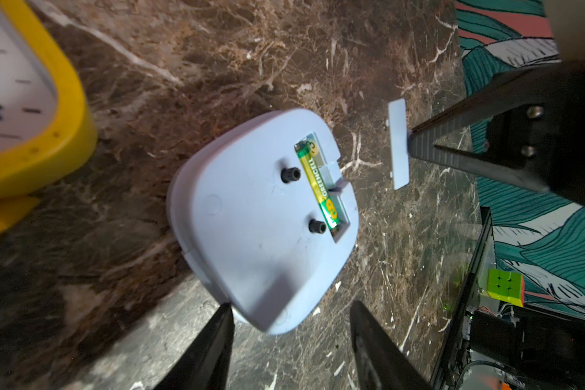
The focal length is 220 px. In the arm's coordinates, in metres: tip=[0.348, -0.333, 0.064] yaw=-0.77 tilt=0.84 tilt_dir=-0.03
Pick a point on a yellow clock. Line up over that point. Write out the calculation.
Yellow clock: at (51, 135)
Spot straight below the gripper: (281, 307)
Gap right in the picture ≈ -0.074 m
Gap up in the picture ≈ 0.061 m
Picture right, in the arm's axes = (cos(yaw), sin(yaw)) = (cos(-0.77), sin(-0.77)) = (0.718, -0.696)
Picture up, in the arm's axes = (-sin(yaw), cos(yaw)) = (0.696, 0.718)
Move = gap right · picture right + gap up · picture up = -0.074 · (0.718, -0.696) + 0.061 · (0.696, 0.718) = (-0.011, 0.095) m
Goal = tip + move = (0.348, -0.333) + (-0.011, 0.095) = (0.337, -0.238) m
Distance to move = √((-0.011)² + 0.095²) = 0.096 m
Lined up already (within 0.02 m)? 0.096 ≥ 0.02, so no
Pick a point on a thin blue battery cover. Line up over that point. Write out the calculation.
Thin blue battery cover: at (398, 144)
Spot straight below the gripper: (281, 307)
Gap right in the picture ≈ 0.093 m
Gap up in the picture ≈ 0.083 m
Picture right, in the arm's axes = (cos(yaw), sin(yaw)) = (cos(-0.77), sin(-0.77)) = (0.718, -0.696)
Picture up, in the arm's axes = (-sin(yaw), cos(yaw)) = (0.696, 0.718)
Move = gap right · picture right + gap up · picture up = 0.093 · (0.718, -0.696) + 0.083 · (0.696, 0.718) = (0.125, -0.005) m
Goal = tip + move = (0.348, -0.333) + (0.125, -0.005) = (0.473, -0.338) m
Distance to move = √(0.125² + (-0.005)²) = 0.125 m
Lined up already (within 0.02 m)? 0.125 ≥ 0.02, so no
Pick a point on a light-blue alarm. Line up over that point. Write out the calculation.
Light-blue alarm: at (246, 235)
Spot straight below the gripper: (281, 307)
Gap right in the picture ≈ -0.019 m
Gap up in the picture ≈ 0.033 m
Picture right, in the arm's axes = (cos(yaw), sin(yaw)) = (cos(-0.77), sin(-0.77)) = (0.718, -0.696)
Picture up, in the arm's axes = (-sin(yaw), cos(yaw)) = (0.696, 0.718)
Move = gap right · picture right + gap up · picture up = -0.019 · (0.718, -0.696) + 0.033 · (0.696, 0.718) = (0.009, 0.037) m
Goal = tip + move = (0.348, -0.333) + (0.009, 0.037) = (0.357, -0.296) m
Distance to move = √(0.009² + 0.037²) = 0.038 m
Lined up already (within 0.02 m)? 0.038 ≥ 0.02, so no
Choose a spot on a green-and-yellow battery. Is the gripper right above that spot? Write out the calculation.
Green-and-yellow battery: at (318, 186)
Spot straight below the gripper: (281, 307)
Gap right in the picture ≈ 0.025 m
Gap up in the picture ≈ 0.053 m
Picture right, in the arm's axes = (cos(yaw), sin(yaw)) = (cos(-0.77), sin(-0.77)) = (0.718, -0.696)
Picture up, in the arm's axes = (-sin(yaw), cos(yaw)) = (0.696, 0.718)
Move = gap right · picture right + gap up · picture up = 0.025 · (0.718, -0.696) + 0.053 · (0.696, 0.718) = (0.055, 0.021) m
Goal = tip + move = (0.348, -0.333) + (0.055, 0.021) = (0.403, -0.312) m
Distance to move = √(0.055² + 0.021²) = 0.059 m
Lined up (within 0.02 m)? 0.059 ≥ 0.02, so no
